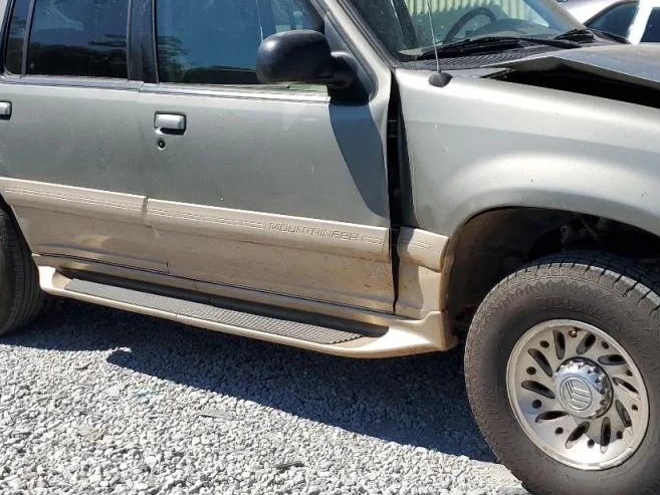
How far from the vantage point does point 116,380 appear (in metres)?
4.71

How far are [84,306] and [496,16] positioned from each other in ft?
9.81

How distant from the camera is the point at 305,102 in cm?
372

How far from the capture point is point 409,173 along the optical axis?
137 inches

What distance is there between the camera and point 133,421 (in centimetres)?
425

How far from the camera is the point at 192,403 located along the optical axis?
173 inches

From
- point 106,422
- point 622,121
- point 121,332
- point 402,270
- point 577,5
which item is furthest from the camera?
point 577,5

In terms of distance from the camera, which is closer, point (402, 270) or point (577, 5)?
point (402, 270)

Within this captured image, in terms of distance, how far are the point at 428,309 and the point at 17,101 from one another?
2.30 m

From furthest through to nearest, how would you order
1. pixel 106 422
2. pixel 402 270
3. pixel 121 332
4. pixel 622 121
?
pixel 121 332
pixel 106 422
pixel 402 270
pixel 622 121

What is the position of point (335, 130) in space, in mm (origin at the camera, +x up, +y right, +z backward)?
(429, 20, -3614)

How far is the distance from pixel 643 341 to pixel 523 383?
0.49m

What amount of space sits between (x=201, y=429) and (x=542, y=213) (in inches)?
66.2

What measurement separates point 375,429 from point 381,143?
1.24 m

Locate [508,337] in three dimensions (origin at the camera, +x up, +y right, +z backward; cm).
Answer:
(-30, 60, -330)

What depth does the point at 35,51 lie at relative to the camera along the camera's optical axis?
469cm

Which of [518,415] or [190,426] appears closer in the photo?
[518,415]

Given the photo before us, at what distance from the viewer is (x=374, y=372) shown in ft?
15.2

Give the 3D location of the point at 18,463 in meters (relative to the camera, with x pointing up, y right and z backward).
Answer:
(-0.81, -1.17, -3.91)

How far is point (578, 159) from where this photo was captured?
10.1 ft

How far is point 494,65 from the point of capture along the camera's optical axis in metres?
3.56

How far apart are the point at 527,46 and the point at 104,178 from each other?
6.25 ft

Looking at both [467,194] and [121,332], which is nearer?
[467,194]
